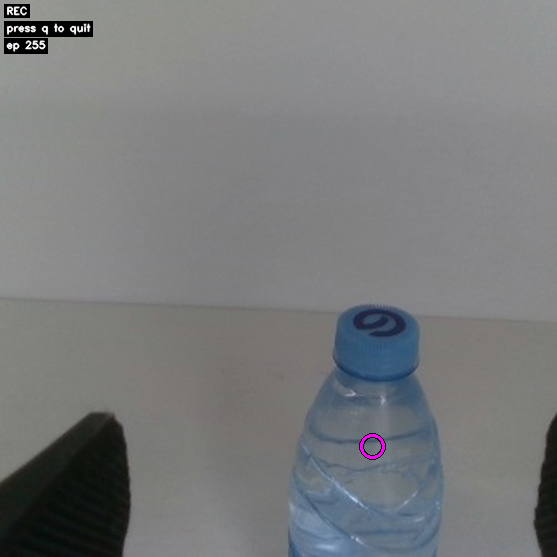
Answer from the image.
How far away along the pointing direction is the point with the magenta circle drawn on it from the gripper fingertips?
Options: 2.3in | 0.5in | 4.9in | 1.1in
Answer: 4.9in
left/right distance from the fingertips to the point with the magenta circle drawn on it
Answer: right by 0.8in
